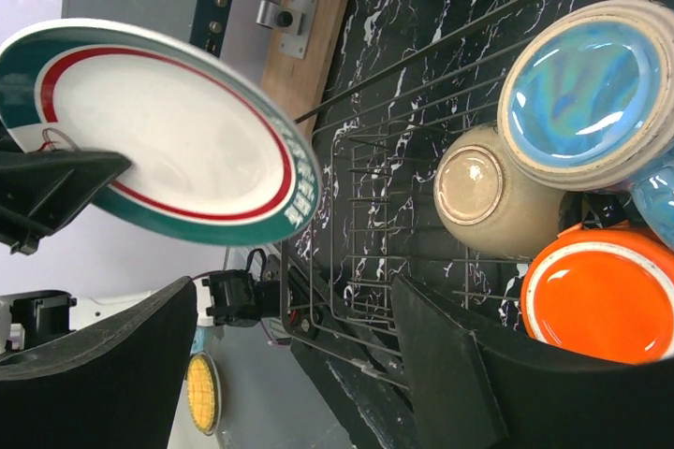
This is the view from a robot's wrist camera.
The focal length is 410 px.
Operator: To slide the orange cup toward the centre of the photo, which side of it should I push, left or right?
Robot: right
Operator: Which half, bottom or top, does the plate @ (x=103, y=86) occupy after the frame is given a three-quarter turn anticlockwise?
Robot: top
